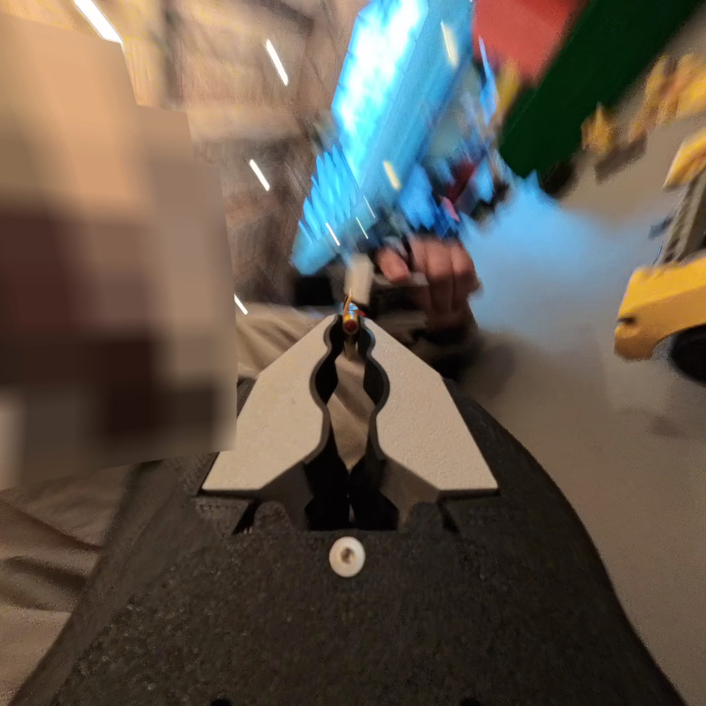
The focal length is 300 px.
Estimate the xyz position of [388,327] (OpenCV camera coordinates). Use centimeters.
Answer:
(2.7, -2.0, 22.8)

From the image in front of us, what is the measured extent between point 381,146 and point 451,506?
5847 mm

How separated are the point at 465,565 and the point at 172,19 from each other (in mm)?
4032

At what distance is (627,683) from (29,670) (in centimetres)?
36.0

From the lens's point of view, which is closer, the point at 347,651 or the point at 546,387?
the point at 347,651

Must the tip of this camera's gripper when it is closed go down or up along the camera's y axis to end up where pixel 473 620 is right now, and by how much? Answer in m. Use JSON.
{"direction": "down", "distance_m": 0.054}

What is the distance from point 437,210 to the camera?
384.8 centimetres

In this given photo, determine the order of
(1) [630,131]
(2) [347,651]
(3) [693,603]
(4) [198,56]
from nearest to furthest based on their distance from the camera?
(2) [347,651] → (3) [693,603] → (1) [630,131] → (4) [198,56]

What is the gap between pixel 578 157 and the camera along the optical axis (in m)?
0.431

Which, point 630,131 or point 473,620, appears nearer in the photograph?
point 473,620

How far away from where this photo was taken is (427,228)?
13.904 feet

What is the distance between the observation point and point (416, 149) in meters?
4.751

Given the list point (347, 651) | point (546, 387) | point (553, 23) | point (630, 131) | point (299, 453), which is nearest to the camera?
point (347, 651)

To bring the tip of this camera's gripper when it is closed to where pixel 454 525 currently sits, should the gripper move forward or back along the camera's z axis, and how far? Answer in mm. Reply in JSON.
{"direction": "back", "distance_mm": 94}

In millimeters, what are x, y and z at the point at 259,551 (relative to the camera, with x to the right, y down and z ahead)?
(-16, 34, 50)

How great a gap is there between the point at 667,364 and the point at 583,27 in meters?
0.468

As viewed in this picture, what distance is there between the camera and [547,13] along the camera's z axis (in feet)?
1.703

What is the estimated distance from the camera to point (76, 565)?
0.247m

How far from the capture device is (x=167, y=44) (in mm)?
2553

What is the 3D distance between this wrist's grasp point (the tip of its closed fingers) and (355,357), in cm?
36.7

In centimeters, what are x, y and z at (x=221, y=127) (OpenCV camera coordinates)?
(-142.2, -243.7, 320.4)

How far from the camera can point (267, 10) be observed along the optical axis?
3247mm

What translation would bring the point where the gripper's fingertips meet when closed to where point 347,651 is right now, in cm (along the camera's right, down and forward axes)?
(0.0, 5.5, -11.2)

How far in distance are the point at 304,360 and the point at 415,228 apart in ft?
15.800

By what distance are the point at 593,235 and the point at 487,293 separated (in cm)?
19.8

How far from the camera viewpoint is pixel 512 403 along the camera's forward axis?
255mm

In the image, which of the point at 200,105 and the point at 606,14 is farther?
the point at 200,105
